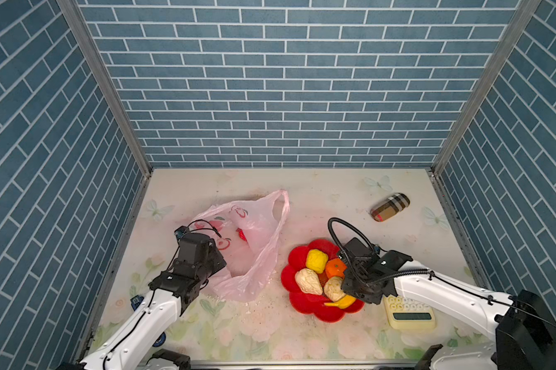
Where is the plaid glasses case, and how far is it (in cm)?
(397, 202), 108.8 cm
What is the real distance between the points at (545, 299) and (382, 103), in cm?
71.4
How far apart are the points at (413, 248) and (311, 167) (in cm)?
49.1
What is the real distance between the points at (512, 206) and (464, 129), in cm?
35.5
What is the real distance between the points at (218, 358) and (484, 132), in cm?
106.3
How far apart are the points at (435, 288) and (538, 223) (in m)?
0.475
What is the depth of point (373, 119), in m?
1.093
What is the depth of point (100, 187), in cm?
95.5
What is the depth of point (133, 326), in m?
0.495
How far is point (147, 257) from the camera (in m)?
0.980
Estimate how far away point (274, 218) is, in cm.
93.3
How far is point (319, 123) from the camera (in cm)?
110.5
